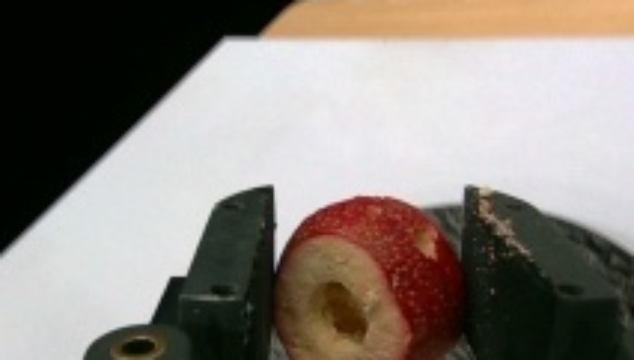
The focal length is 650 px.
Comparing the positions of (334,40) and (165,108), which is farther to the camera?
(165,108)

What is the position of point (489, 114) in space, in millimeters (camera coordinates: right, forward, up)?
(92, 347, 35)

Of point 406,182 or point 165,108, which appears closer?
point 406,182

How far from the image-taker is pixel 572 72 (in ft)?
1.11

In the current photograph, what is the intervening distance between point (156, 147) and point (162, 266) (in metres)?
0.14

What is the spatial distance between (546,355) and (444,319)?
0.02 m

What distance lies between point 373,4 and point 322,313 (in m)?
0.45

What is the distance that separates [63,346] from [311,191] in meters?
0.17

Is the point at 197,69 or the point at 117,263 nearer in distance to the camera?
the point at 117,263

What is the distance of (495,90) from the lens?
1.174 ft

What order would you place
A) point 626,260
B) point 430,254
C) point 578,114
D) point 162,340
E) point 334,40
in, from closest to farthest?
point 162,340 < point 430,254 < point 626,260 < point 578,114 < point 334,40

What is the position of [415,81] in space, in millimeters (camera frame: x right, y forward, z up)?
(61, 401, 61)

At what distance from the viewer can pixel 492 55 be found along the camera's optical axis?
1.258 ft

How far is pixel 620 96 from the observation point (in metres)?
0.31

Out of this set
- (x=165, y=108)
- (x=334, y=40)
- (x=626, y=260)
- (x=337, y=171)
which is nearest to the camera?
(x=626, y=260)

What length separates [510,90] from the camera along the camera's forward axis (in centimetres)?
35.2

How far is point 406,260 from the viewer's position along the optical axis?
3.48 inches

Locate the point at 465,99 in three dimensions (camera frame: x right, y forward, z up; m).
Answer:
(0.084, 0.365, 0.045)

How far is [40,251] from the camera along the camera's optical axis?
0.47m

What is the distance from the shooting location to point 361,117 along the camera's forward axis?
0.40 meters

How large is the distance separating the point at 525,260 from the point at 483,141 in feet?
0.88

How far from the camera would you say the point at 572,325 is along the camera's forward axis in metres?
0.07

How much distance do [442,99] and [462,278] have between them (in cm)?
29.2
